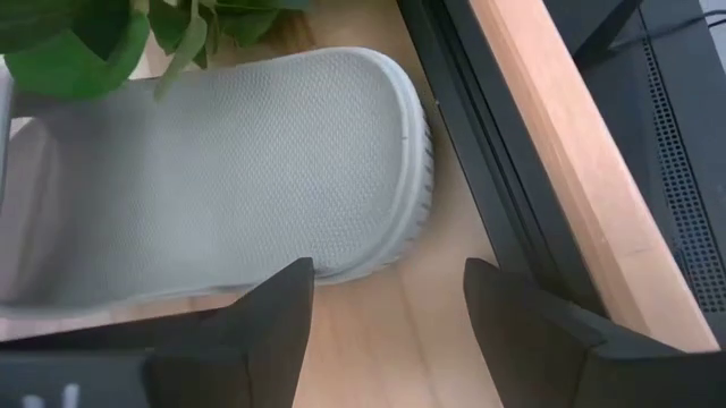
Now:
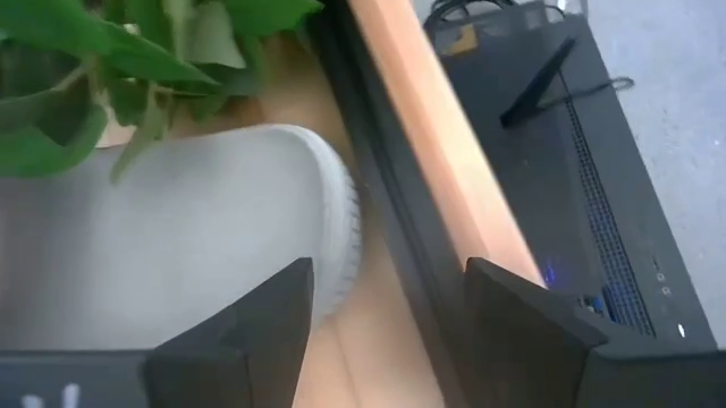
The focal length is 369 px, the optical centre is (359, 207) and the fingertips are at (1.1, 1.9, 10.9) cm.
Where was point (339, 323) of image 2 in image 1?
[404, 267]
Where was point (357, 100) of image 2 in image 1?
[427, 11]
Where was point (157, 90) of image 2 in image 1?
[200, 1]
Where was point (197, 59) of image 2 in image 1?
out of view
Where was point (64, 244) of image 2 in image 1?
[106, 177]
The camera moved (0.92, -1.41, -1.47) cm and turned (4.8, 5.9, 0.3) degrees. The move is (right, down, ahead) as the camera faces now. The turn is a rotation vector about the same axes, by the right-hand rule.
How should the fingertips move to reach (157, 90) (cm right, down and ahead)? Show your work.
Match in image 1: (200, 1)
Lens distortion: small
Without the rotation = (200, 1) rotated by (-4.8, -5.9, -0.3) degrees = (160, 32)
Shift in y = 32 - 90 = -58 px
Pixels from centre = 32 - 207 = -175 px
Depth = (focal length * move down - pixels from centre * move ahead) / shift = (369 * (-1.41) - (-175) * (-1.47)) / (-58) = (-520.29 - 257.25) / (-58) = -777.54 / (-58) = 13.4 cm
Right of the camera = (x - centre x) * depth / focal length = (157 - 359) * 13.4 / 369 = -7.3 cm
Down from the camera = (y - centre y) * depth / focal length = (90 - 207) * 13.4 / 369 = -4.2 cm
Offset = (right, down, depth) - fingertips = (-7.3, -4.2, 13.4) - (1.1, 1.9, 10.9) = (-8.4, -6.1, 2.5) cm
Between the fingers? no
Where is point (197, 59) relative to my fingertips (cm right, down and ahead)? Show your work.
Match in image 1: out of view, so can't triangulate
Estimated depth: about 10.2 cm
Right of the camera = (x - centre x) * depth / focal length = (197 - 359) * 10.2 / 369 = -4.5 cm
Down from the camera = (y - centre y) * depth / focal length = (59 - 207) * 10.2 / 369 = -4.1 cm
Offset = (right, down, depth) - fingertips = (-4.5, -4.1, 10.2) - (1.1, 1.9, 10.9) = (-5.6, -6.0, -0.7) cm
Between the fingers? no
